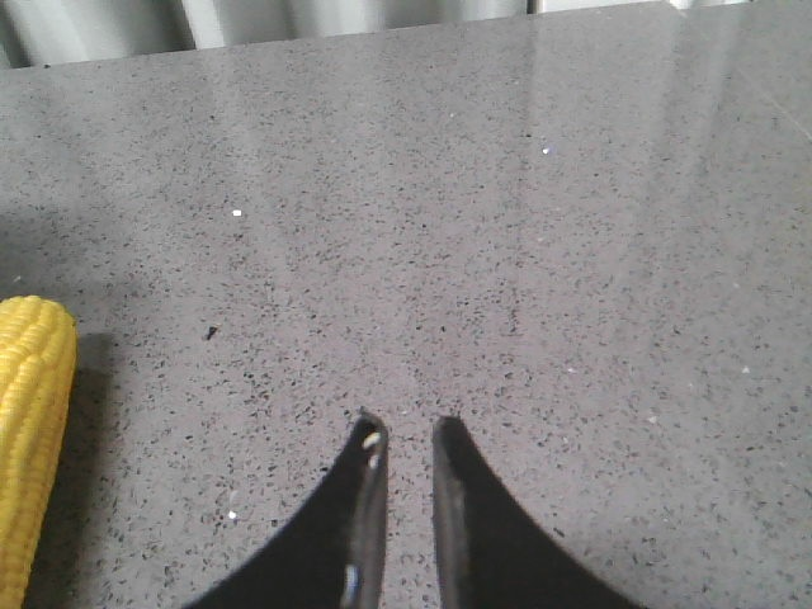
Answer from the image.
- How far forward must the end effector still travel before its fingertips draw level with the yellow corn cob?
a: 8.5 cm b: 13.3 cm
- b: 13.3 cm
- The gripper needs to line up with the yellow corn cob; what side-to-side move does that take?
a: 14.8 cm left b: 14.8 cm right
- a: 14.8 cm left
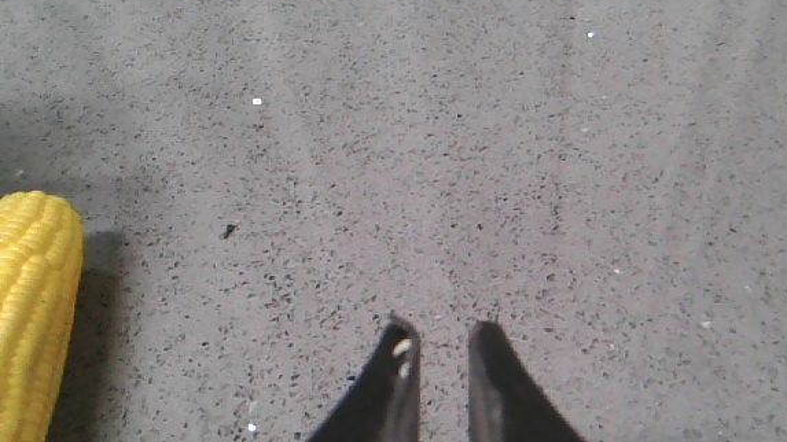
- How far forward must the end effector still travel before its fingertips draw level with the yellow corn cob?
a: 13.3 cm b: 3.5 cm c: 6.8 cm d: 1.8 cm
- a: 13.3 cm
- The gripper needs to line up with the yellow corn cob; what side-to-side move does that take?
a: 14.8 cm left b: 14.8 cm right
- a: 14.8 cm left
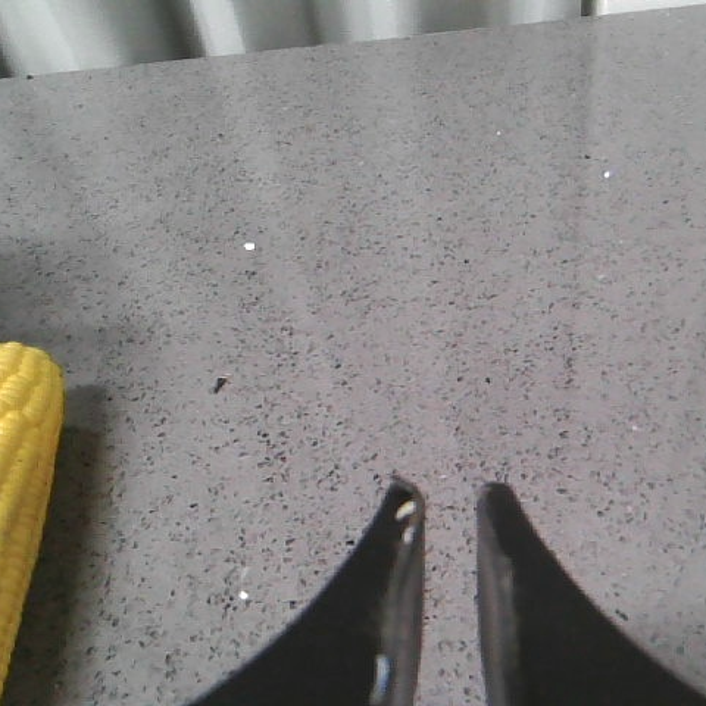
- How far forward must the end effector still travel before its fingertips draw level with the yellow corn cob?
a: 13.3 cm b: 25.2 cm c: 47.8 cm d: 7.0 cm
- a: 13.3 cm
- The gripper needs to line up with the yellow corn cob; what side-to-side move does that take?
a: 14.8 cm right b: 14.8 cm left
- b: 14.8 cm left
